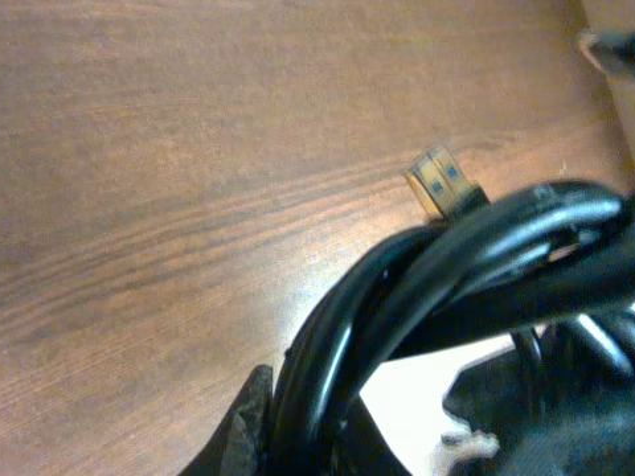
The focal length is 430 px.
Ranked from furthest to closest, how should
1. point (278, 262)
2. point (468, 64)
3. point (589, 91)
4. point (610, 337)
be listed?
point (589, 91), point (468, 64), point (278, 262), point (610, 337)

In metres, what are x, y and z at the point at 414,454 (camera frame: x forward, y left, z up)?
(0.348, -0.078, -0.175)

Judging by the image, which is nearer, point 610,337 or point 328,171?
point 610,337

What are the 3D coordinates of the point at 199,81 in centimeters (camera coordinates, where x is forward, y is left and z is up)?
(28.4, 7.9, 10.4)

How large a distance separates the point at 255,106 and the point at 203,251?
0.11 meters

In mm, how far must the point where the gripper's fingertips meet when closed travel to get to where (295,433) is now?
22

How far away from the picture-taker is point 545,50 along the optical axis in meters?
0.61

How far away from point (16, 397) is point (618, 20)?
90.7 centimetres

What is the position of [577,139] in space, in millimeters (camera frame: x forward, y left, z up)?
(627, -376, 143)

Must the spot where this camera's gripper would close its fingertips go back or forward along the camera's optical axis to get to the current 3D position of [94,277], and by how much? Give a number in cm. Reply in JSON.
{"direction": "forward", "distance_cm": 13.4}

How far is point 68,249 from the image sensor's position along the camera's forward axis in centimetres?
22.3

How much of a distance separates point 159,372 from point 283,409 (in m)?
0.19

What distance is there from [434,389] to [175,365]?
9.01 inches

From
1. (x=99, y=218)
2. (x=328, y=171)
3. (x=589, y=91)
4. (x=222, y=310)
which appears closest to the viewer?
(x=99, y=218)

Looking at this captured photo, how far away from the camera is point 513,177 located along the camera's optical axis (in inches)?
19.79

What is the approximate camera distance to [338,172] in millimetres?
344

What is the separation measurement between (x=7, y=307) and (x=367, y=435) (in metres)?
0.21

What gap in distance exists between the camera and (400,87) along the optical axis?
0.41m

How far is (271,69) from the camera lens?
0.32m

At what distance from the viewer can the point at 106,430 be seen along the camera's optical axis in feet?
0.72

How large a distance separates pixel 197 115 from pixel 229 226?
7.6 cm

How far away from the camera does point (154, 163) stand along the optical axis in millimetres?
258

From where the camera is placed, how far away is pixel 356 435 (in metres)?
0.07

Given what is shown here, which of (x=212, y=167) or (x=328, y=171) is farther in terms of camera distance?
(x=328, y=171)

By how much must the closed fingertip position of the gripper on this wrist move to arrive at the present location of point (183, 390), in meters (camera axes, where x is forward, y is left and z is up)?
(0.152, 0.075, -0.055)

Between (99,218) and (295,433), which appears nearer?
(295,433)

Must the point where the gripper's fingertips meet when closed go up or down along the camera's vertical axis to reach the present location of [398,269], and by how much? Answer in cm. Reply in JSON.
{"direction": "up", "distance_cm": 2.8}
